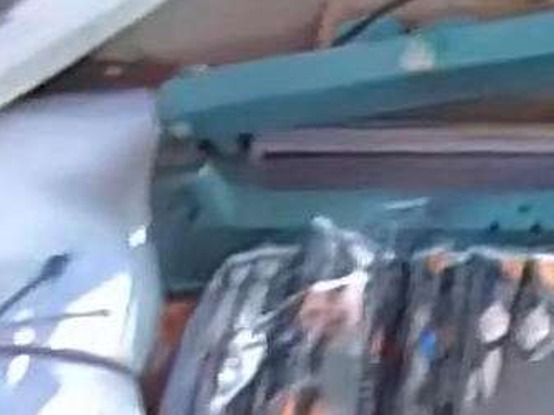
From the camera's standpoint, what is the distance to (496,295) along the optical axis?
0.513m

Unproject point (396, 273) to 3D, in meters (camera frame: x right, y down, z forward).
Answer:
(0.060, 0.033, 0.553)

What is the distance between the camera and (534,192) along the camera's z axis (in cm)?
54.5

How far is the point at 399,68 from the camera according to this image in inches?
19.94

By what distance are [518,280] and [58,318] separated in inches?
8.72

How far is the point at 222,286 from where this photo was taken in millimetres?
557

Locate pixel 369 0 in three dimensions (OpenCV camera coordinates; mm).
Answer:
(56, -125, 670)

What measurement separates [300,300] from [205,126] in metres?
0.096

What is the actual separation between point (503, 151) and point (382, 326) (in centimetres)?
10.6

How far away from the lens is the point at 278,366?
0.515 m

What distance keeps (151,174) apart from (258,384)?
0.423 feet

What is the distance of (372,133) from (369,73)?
0.159 ft

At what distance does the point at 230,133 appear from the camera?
0.553 meters

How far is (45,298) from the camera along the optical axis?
561 millimetres

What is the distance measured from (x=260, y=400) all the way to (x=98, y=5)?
23.7 centimetres

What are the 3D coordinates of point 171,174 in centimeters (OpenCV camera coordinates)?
(-5.1, -1.6, 57.1)

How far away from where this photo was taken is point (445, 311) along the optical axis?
1.692 feet

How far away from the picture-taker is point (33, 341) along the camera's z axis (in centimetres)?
55.2
